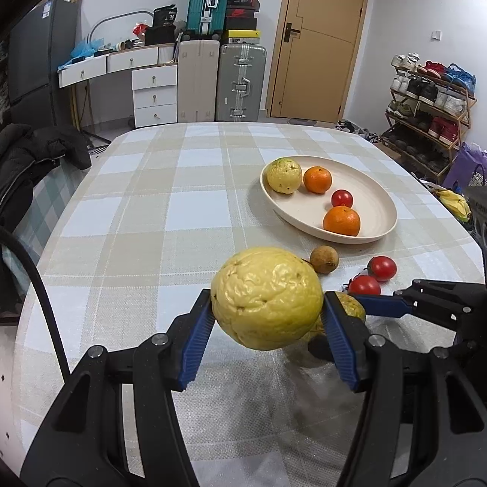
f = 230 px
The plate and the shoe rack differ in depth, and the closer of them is the plate.
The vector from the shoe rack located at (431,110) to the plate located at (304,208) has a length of 1977 mm.
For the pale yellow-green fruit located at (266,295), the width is 51 mm.
